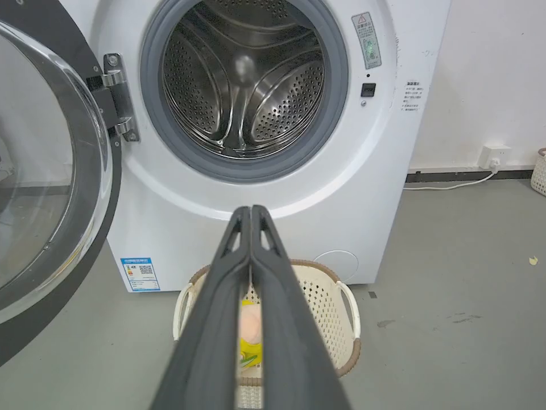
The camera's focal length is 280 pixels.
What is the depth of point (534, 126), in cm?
103.3
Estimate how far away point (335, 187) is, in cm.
53.7
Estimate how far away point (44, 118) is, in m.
0.32
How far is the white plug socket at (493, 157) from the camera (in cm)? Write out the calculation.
Actual size ~ 10.2 cm
Edges: (479, 157), (507, 157)
Size in pixels = 507 - 479 = 28 px
Distance from the camera = focal length * actual size / size in pixels = 280 * 10.2 / 28 = 102.0 cm
